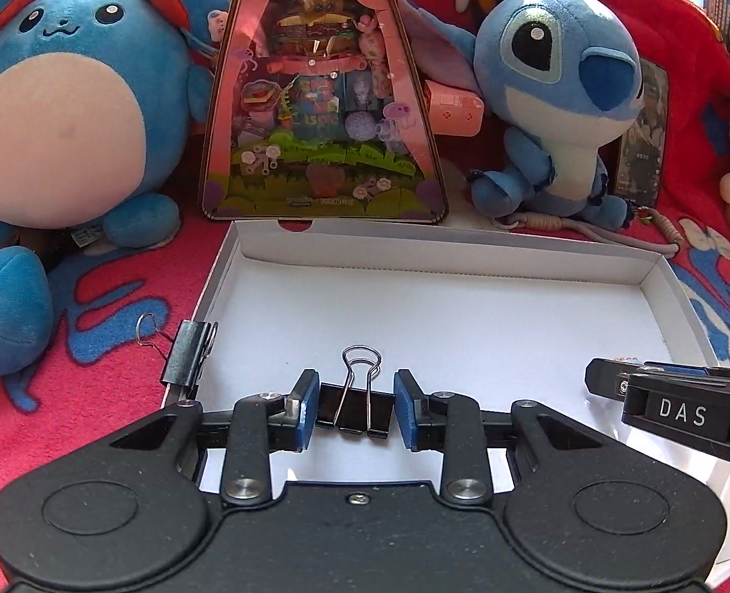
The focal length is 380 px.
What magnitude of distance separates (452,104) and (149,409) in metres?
0.27

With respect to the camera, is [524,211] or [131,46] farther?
[524,211]

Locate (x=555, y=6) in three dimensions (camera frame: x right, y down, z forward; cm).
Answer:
(12.3, -18.3, 16.5)

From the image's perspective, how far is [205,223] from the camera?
0.26 metres

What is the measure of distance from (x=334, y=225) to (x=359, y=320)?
0.185 feet

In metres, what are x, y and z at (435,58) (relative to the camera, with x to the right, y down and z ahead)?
(0.053, -0.175, 0.237)

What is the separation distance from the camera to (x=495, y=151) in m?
0.26

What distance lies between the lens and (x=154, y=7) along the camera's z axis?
0.16 metres

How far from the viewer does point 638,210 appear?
31.1cm

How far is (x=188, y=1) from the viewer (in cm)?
16.2

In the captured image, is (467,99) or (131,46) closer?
(131,46)

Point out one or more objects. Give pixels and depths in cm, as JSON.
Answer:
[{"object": "pink triangular diorama case", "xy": [323, 109], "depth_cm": 22.1}, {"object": "black binder clip", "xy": [356, 414], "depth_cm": 15.9}, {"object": "Stitch plush", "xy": [559, 94], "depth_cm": 19.2}, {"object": "blue round plush", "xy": [56, 104], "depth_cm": 14.1}, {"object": "shallow white cardboard box", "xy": [442, 252], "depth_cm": 22.0}]

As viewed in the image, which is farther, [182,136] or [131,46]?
[182,136]

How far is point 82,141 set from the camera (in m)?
0.16

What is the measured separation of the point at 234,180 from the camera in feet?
0.80

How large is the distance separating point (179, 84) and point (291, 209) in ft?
0.39

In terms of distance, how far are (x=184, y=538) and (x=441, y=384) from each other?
15.4 cm

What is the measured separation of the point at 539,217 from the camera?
0.879 ft
